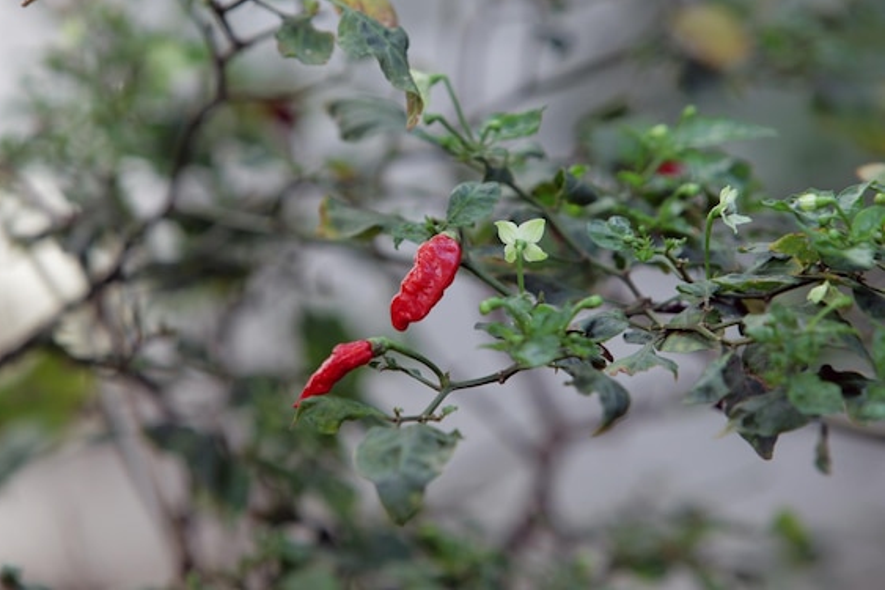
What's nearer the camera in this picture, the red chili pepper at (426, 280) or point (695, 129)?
The red chili pepper at (426, 280), by the look of it.
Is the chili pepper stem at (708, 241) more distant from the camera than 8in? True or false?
true
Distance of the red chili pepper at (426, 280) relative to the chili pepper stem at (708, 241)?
It's about 9cm.
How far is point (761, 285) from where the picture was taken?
Approximately 51cm.
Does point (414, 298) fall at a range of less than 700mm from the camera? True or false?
true
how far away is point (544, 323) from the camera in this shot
I'd estimate 49cm.
